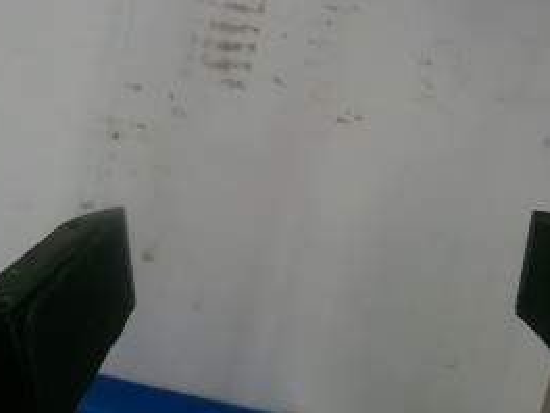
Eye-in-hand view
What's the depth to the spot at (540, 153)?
Close to 267 millimetres.
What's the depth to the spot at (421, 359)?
Close to 278 millimetres.
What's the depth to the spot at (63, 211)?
Close to 282 millimetres.
